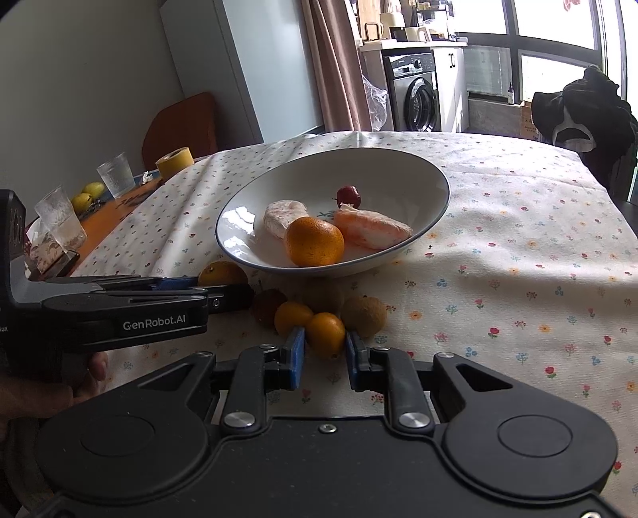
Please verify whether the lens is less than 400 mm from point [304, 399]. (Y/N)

Y

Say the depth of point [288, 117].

1049 mm

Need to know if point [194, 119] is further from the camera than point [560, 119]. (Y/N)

Y

